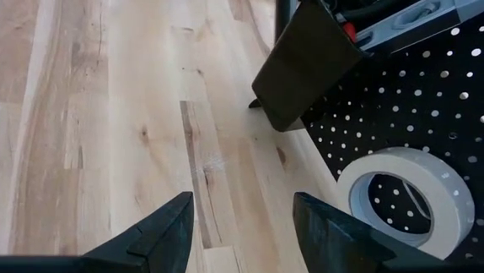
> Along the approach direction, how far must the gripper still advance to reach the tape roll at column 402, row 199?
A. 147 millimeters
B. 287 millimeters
A. 147 millimeters
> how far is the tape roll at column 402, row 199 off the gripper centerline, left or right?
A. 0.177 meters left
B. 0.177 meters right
B. 0.177 meters right
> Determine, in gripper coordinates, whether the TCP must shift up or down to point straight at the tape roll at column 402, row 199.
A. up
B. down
B. down
